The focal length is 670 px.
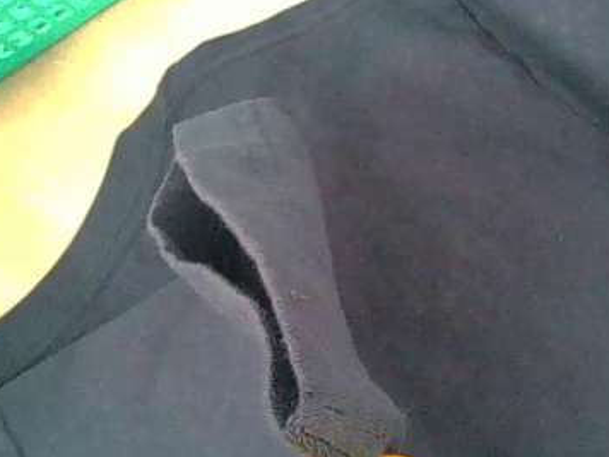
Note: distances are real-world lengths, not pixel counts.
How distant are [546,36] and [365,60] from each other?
0.071 m

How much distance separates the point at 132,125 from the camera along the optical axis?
299 millimetres

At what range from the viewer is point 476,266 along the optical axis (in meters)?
0.233

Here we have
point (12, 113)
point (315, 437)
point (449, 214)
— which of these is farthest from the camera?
point (12, 113)

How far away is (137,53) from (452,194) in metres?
0.160

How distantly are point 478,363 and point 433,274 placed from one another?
0.114ft

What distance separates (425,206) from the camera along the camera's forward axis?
0.246m

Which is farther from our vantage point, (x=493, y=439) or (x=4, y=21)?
(x=4, y=21)

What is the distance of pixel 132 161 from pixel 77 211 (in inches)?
1.25

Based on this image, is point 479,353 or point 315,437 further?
point 479,353

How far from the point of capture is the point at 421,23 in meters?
0.270

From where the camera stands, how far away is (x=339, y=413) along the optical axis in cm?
9.2

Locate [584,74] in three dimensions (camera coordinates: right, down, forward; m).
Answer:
(0.103, -0.057, 0.241)

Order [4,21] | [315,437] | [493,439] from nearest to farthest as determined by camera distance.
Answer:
[315,437] < [493,439] < [4,21]

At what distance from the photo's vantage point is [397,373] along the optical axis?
230mm

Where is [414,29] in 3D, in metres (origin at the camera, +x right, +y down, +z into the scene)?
(0.045, -0.080, 0.270)

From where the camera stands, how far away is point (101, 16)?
0.324 metres

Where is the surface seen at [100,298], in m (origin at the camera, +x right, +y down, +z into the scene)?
(-0.082, 0.028, 0.277)

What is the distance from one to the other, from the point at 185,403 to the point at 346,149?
11.4cm

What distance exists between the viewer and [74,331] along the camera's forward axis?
277 mm

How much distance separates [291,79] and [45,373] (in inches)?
6.11

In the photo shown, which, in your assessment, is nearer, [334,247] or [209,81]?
[334,247]

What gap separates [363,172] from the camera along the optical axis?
257 millimetres
